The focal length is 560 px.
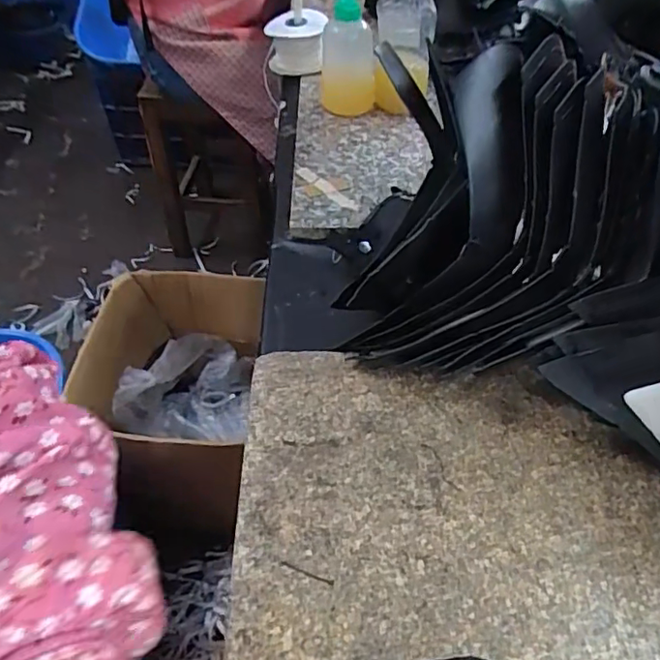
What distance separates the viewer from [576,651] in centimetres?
28.8

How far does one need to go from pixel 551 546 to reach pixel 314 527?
146mm

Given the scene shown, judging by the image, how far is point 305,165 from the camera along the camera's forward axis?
0.638 m

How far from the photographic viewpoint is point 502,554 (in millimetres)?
326

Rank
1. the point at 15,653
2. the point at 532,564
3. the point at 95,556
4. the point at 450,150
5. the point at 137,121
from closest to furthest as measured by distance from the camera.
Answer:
the point at 15,653, the point at 95,556, the point at 532,564, the point at 450,150, the point at 137,121

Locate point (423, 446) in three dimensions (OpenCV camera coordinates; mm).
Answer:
(65, 81, 379)

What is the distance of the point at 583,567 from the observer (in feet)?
1.047

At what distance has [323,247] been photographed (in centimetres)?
55.5

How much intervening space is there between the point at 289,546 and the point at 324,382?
0.124 metres

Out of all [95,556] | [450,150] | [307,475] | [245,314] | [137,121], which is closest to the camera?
[95,556]

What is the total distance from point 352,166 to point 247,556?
0.445m

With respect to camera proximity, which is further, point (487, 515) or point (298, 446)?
point (298, 446)

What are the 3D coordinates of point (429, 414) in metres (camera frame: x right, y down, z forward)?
(0.072, 0.061, 0.397)

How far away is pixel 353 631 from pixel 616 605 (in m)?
0.153

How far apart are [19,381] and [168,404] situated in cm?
78.9

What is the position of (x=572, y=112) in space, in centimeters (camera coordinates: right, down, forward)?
(15.3, -13.5, 34.7)

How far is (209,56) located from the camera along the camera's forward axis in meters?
1.188

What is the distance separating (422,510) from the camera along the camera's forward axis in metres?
0.348

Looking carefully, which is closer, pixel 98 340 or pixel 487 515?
pixel 487 515

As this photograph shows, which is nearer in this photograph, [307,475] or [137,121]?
[307,475]

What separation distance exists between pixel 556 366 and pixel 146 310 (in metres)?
0.861

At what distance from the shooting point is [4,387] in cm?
31.6

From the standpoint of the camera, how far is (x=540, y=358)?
35.7 centimetres
